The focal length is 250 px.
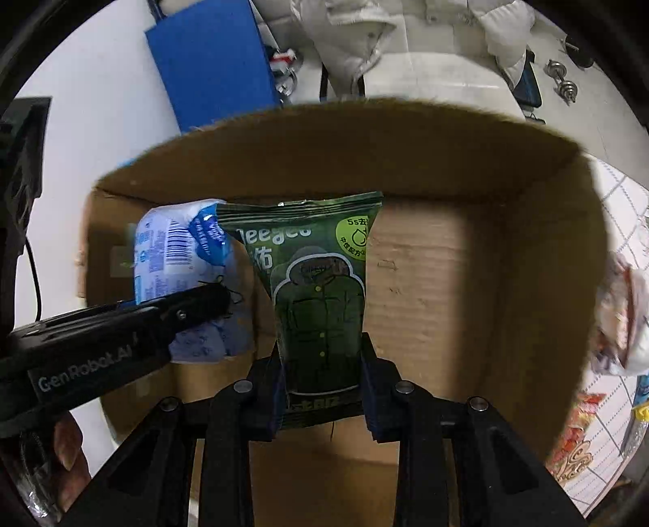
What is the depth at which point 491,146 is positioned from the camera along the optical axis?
8.1cm

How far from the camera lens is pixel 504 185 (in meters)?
0.112

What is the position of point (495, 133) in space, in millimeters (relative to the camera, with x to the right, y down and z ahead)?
(70, -57, 71)

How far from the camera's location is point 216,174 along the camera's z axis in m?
0.147

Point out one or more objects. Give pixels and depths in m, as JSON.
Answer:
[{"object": "dark green packet", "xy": [320, 292], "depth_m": 0.098}, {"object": "blue pack", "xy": [182, 251], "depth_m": 0.121}]

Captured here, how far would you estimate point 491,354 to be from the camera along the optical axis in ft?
0.493

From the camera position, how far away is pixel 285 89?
0.508 meters

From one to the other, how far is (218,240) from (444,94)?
0.598m

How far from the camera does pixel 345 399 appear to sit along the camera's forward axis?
102 millimetres

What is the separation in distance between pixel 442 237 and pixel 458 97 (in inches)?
20.17

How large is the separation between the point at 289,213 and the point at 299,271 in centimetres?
2.3

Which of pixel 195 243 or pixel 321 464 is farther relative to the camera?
pixel 321 464

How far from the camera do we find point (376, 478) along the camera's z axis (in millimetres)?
163

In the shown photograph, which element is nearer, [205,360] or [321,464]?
[205,360]

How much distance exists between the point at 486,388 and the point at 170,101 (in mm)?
842

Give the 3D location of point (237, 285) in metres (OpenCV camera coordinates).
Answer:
(-0.049, 0.006, 0.139)

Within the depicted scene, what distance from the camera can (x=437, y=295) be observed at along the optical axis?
167 mm
